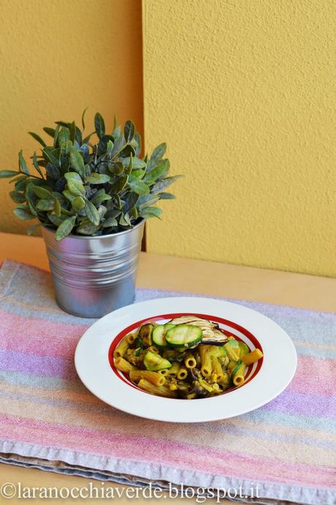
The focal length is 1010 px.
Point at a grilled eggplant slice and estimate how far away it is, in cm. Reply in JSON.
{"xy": [206, 329], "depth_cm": 128.6}
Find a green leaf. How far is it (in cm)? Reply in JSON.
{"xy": [164, 184], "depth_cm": 139.9}
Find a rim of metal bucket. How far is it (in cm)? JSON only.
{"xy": [96, 236], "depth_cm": 135.6}
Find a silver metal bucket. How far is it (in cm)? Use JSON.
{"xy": [94, 270], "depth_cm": 138.2}
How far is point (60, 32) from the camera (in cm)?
158.4
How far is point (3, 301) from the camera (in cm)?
145.5
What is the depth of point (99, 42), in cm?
157.4
